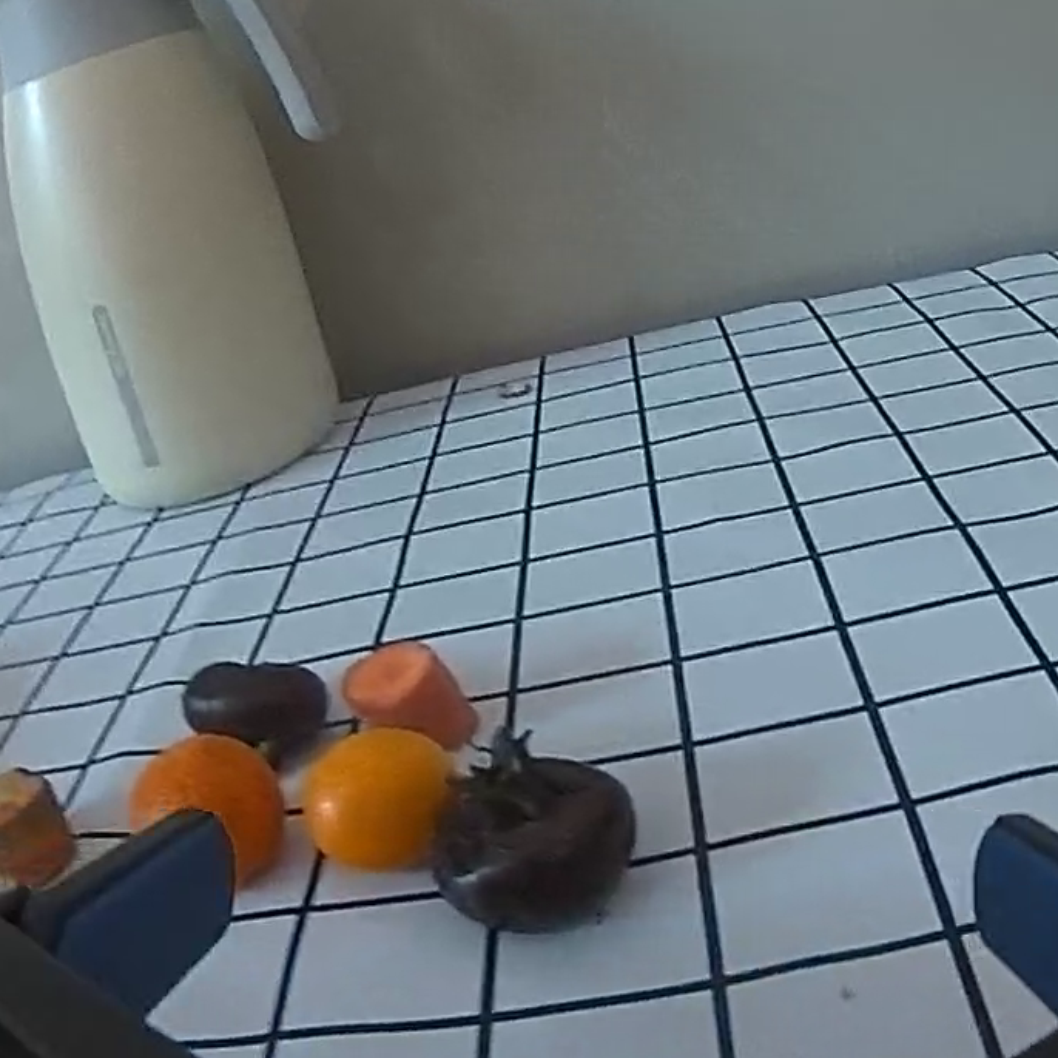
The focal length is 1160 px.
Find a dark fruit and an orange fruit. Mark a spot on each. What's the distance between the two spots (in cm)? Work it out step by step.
Dark fruit: at (537, 836), depth: about 22.8 cm
Orange fruit: at (374, 795), depth: about 24.9 cm
Gap in the image plane: about 3.8 cm
Depth gap = 24.9 - 22.8 = 2.1 cm
Straight-line distance = sqrt(gap in the image plane^2 + depth gap^2) = sqrt(3.8^2 + 2.1^2) = 4.3 cm
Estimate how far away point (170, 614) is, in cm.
41.5
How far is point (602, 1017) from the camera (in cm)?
20.9
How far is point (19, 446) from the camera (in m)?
0.625
